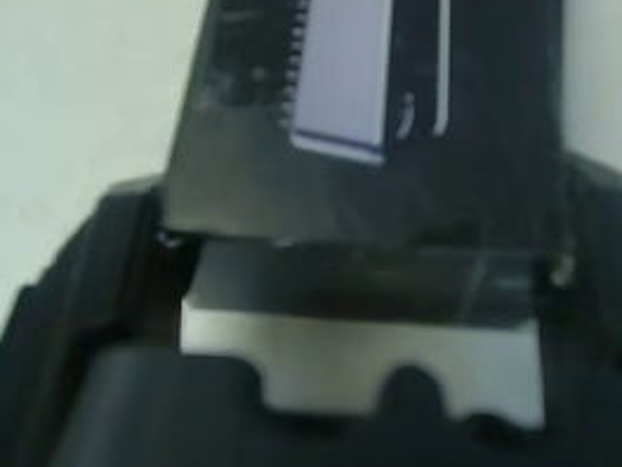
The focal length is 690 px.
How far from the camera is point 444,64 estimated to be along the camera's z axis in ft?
0.331

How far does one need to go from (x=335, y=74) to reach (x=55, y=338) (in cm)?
5.3

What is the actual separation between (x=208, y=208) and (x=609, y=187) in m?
0.054

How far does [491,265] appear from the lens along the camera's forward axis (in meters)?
0.088

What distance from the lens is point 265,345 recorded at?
12.1cm

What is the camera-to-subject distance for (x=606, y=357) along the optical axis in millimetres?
72

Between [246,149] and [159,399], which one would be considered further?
[246,149]

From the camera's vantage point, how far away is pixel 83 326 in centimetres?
7.6

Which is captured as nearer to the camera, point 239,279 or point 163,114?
point 239,279

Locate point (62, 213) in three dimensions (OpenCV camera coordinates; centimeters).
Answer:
(-5.2, -0.4, 14.9)

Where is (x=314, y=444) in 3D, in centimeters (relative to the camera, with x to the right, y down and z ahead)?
(0.0, 1.6, 5.2)

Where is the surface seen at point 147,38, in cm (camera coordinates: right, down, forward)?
(-4.1, -4.9, 17.8)

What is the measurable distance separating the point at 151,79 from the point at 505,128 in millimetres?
102

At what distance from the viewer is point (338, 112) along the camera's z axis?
0.098m

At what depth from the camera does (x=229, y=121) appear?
99 millimetres

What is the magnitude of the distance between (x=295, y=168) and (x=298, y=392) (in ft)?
0.136

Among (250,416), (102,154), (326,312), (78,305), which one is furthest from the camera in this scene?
(102,154)

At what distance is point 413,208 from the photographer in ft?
0.294

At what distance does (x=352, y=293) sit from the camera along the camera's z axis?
9.9 centimetres

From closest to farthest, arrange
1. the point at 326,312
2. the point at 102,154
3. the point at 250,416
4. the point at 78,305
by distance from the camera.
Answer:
the point at 250,416, the point at 78,305, the point at 326,312, the point at 102,154

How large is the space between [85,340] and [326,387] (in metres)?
0.051

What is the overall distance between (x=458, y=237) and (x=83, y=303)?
0.045 m

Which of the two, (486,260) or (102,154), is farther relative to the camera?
(102,154)
